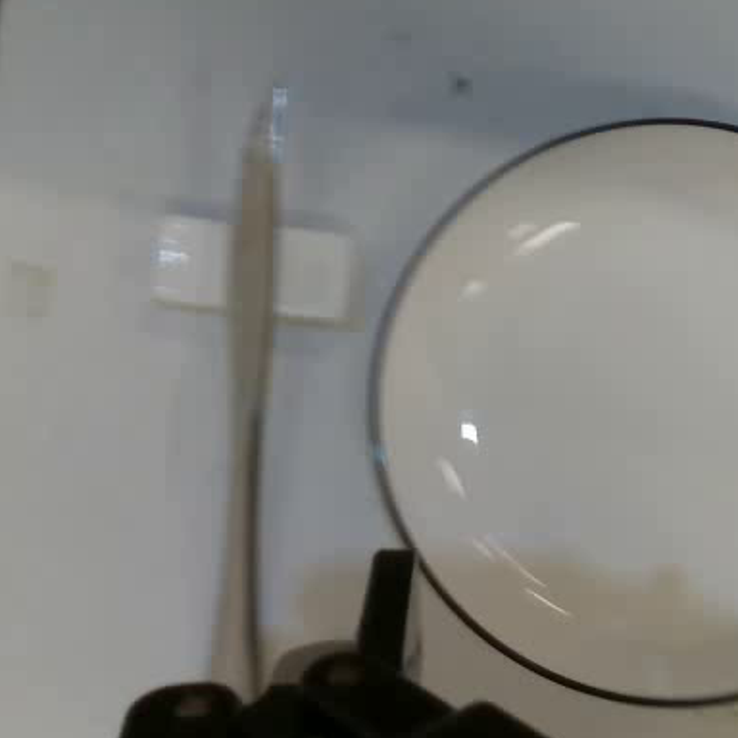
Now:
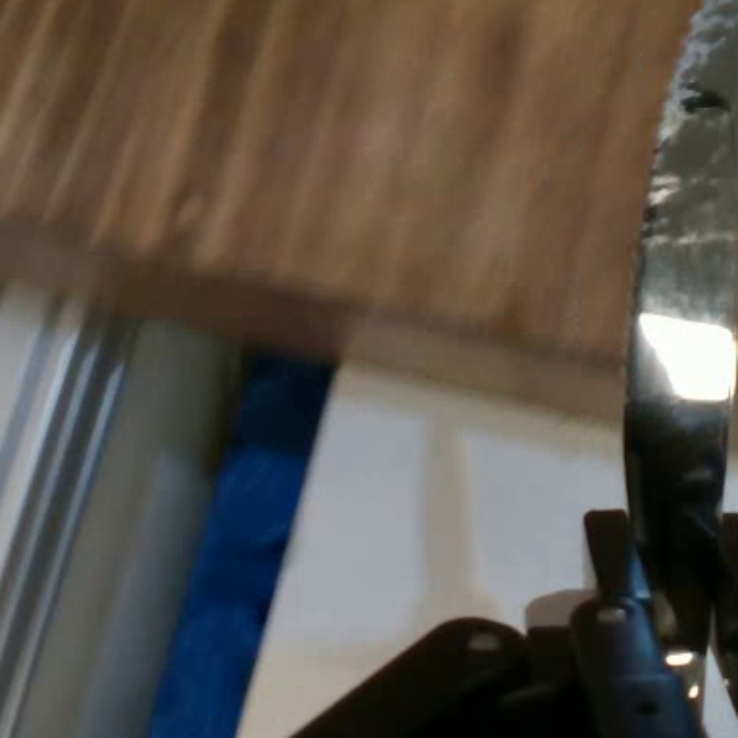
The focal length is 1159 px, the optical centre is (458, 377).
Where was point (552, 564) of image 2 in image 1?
[252, 80]
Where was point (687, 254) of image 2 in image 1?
out of view
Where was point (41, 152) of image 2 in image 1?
out of view
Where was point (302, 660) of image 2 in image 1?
out of view
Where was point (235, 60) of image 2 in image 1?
out of view
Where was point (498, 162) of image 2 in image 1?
out of view
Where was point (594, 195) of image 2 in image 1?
out of view
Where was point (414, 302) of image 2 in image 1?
out of view
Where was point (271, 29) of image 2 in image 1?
out of view
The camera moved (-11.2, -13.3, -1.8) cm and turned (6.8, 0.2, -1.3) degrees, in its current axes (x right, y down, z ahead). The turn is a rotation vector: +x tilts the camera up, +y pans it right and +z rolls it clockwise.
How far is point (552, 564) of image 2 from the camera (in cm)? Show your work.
Match in image 1: (252, 80)
Lens distortion: small
Corrected for the turn = (252, 80) rotated by (-6.8, -0.2, 1.3) degrees = (258, 218)
Parallax in y = 218 - 564 = -346 px
Pixels from centre = 218 - 377 = -159 px
Depth = (focal length · move down - pixels from centre · move ahead) / parallax = (1159 · (-13.3) - (-159) · (-1.8)) / (-346) = (-15414.7 - 286.2) / (-346) = -15700.9 / (-346) = 45.4 cm
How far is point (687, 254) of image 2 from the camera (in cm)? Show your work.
Match in image 1: out of view, so can't triangulate
Estimated depth ≈ 15.5 cm
